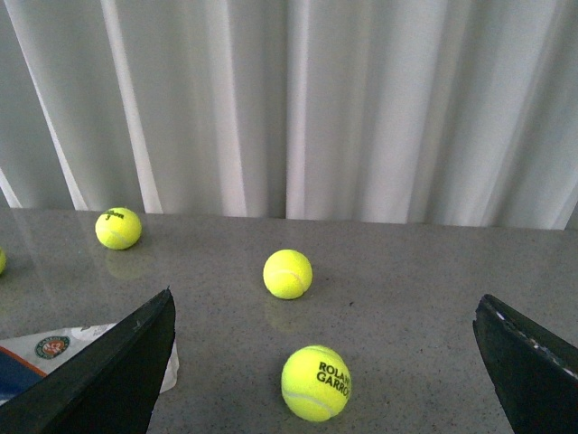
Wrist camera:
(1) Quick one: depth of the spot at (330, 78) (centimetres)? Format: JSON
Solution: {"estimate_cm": 57.1}
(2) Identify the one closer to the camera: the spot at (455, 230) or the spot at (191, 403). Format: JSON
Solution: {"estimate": "spot at (191, 403)"}
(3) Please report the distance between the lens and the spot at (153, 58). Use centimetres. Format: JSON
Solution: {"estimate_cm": 56.4}
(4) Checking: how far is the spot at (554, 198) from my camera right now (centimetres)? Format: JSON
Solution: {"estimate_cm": 66.0}
